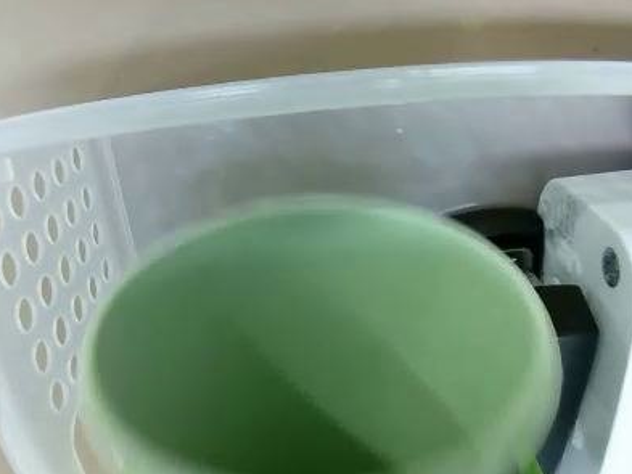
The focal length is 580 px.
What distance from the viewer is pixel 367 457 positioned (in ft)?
0.463

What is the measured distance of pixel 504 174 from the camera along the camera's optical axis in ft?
0.595

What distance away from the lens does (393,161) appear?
0.179 metres

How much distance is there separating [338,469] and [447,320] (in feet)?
0.173

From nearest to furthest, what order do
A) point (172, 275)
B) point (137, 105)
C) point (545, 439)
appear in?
1. point (137, 105)
2. point (172, 275)
3. point (545, 439)

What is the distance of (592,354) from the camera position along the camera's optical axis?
0.136m

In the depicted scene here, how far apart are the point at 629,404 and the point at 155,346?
0.118m

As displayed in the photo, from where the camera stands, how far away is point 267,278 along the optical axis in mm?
127

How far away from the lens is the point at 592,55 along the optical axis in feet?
0.554

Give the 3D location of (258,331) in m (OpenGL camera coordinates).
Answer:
(-0.013, -0.021, -0.130)

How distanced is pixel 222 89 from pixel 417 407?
0.278 ft

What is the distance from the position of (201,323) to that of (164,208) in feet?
0.221

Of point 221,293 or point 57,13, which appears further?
point 57,13

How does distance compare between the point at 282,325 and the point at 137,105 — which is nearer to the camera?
the point at 137,105

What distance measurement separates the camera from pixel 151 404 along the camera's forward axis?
113 mm

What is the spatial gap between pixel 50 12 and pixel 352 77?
11.3 cm

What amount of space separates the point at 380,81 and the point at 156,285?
0.060 m

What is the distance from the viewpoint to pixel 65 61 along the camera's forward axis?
162mm

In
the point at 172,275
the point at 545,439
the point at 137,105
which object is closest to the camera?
the point at 137,105

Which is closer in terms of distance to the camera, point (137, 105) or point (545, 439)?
point (137, 105)

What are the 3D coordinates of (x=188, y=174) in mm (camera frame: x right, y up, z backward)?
(-39, 20, -176)

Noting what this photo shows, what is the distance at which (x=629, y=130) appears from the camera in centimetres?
17.6

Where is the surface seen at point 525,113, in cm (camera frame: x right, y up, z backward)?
(6.6, 4.0, -17.4)
